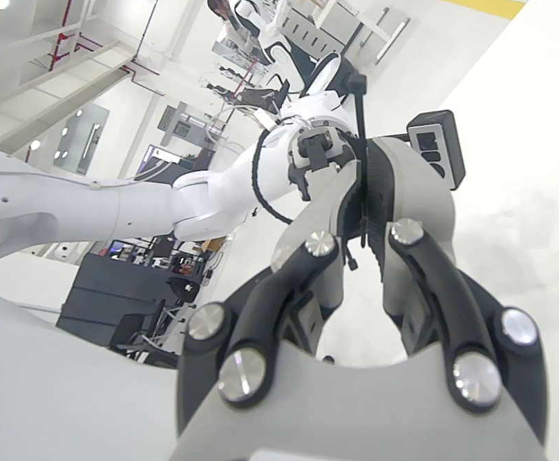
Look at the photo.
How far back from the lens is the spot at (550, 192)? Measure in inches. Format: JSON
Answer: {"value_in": 12.1}
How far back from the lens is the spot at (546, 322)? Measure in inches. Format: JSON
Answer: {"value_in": 11.6}
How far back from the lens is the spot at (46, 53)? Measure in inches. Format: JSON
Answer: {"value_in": 241.1}
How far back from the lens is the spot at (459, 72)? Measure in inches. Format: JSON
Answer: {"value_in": 54.9}
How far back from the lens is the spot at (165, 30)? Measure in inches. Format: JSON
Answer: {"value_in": 237.9}
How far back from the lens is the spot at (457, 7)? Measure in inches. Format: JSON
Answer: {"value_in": 62.0}
